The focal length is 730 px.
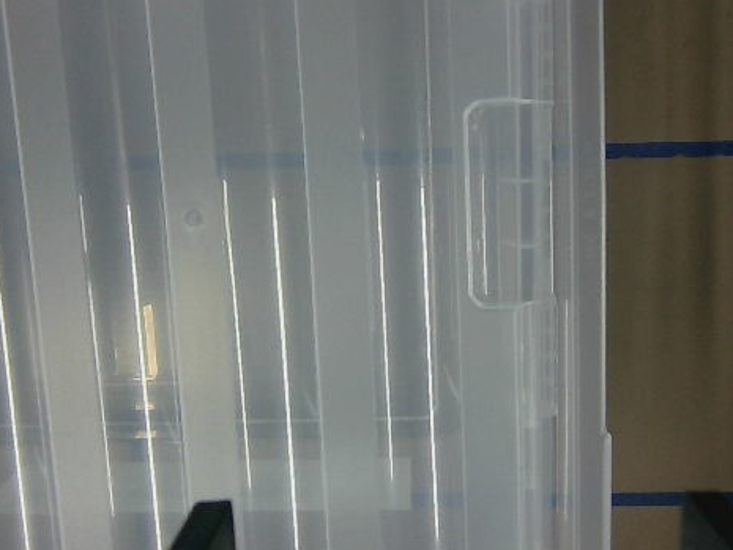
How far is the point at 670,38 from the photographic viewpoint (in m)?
0.450

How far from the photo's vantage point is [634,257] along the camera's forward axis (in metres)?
0.477

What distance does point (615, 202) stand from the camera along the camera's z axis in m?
0.470

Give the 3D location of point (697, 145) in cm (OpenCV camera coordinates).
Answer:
(21.2, -8.3, 46.0)

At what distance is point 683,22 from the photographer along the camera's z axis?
1.467 ft

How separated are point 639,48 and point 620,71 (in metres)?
0.018

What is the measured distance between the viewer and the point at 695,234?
47.0cm

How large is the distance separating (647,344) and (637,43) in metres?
0.197

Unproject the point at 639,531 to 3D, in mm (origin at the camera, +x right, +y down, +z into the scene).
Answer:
(190, 179, 510)

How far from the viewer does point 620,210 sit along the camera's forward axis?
0.471 m

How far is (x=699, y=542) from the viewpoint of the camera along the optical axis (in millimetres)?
135

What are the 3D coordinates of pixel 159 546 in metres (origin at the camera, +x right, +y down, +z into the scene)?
(-0.096, 0.126, 0.350)

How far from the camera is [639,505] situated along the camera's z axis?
1.660ft

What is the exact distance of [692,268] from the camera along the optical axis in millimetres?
474
